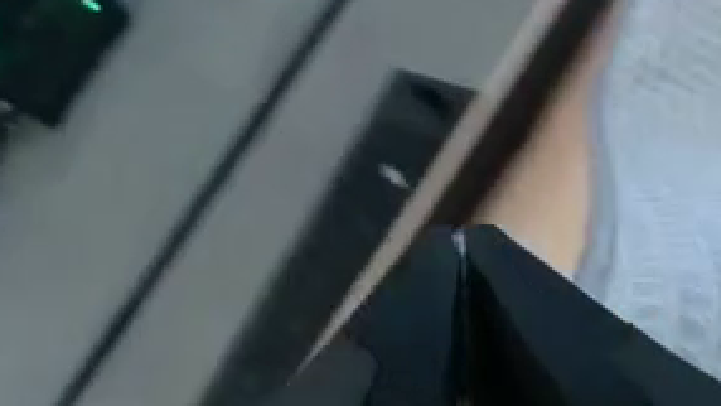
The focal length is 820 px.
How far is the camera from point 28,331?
2.279m

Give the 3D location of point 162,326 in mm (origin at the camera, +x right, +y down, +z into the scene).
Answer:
(-462, 284, 1957)

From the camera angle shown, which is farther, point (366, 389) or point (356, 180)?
point (356, 180)

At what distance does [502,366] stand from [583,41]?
0.421m

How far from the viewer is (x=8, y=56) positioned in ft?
8.269

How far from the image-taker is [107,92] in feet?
8.507

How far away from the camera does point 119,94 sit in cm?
254.3

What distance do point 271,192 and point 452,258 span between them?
1.848 meters

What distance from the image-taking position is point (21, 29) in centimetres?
251.5

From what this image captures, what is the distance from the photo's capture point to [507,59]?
0.489 metres

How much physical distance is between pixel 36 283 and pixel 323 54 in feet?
3.496

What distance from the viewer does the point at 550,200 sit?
44.4 centimetres

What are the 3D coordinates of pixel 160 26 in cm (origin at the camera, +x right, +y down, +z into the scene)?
(-64.1, -56.7, 258.6)

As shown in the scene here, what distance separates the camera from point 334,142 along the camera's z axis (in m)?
1.882

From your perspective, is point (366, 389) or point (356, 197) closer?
point (366, 389)

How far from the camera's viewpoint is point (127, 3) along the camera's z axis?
2.770m

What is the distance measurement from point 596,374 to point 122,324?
209.4 cm

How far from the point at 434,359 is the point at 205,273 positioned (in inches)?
75.64

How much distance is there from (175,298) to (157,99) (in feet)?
2.303

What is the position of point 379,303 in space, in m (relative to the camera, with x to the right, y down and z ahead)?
(0.002, 0.010, 0.083)
